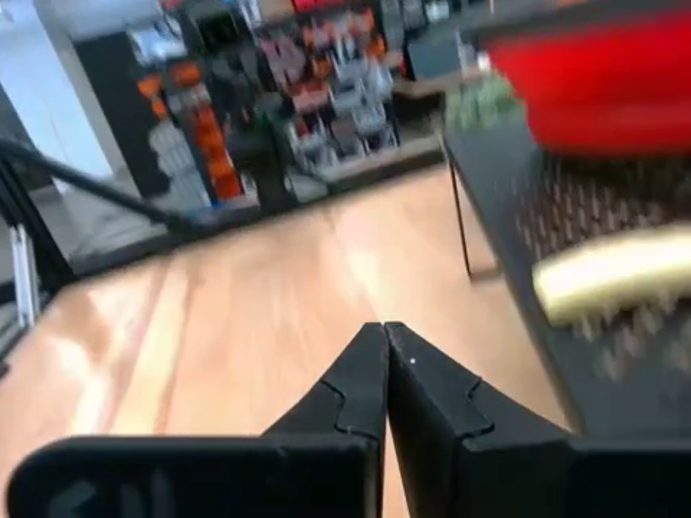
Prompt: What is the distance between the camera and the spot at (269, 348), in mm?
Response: about 417 millimetres

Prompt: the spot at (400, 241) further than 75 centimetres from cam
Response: no

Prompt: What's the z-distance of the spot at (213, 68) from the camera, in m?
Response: about 0.520 metres

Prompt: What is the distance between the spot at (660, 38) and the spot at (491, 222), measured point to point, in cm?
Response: about 9.2 centimetres

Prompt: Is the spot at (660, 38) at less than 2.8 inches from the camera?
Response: no

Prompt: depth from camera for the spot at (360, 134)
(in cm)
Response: about 241.1 centimetres

